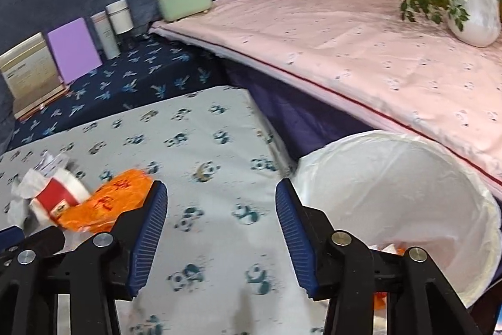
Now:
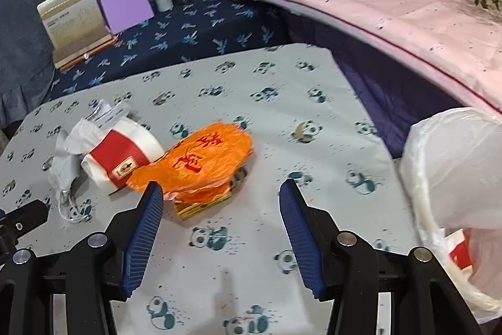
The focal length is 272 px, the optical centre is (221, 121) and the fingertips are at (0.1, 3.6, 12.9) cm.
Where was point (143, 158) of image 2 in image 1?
[73, 200]
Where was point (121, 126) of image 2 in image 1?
[58, 174]
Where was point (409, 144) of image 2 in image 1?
[295, 176]
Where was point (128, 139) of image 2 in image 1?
[62, 185]
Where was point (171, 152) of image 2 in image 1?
[94, 195]
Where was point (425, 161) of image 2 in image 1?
[313, 190]
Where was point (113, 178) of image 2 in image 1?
[51, 217]
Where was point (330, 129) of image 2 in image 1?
[227, 168]
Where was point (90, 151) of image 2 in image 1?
[36, 196]
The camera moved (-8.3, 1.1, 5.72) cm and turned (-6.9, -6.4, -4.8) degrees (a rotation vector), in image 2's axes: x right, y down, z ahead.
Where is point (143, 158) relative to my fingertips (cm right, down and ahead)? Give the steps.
Same point in image 1: (73, 200)
Lens distortion: too large to triangulate
Depth by eye ≈ 28.5 cm
Right of the camera ≈ -8.5 cm
Down from the camera ≈ 4.0 cm
Offset = (right, down, depth) - fingertips = (-8.5, 4.0, 28.5) - (0.1, 3.6, 12.9) = (-8.6, 0.4, 15.6) cm
Between the fingers? no
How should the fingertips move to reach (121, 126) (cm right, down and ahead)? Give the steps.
Same point in image 1: (58, 174)
Lens distortion: too large to triangulate
Depth by eye ≈ 32.1 cm
Right of the camera ≈ -12.5 cm
Down from the camera ≈ 0.7 cm
Offset = (right, down, depth) - fingertips = (-12.5, 0.7, 32.1) - (0.1, 3.6, 12.9) = (-12.6, -2.9, 19.2) cm
Between the fingers? no
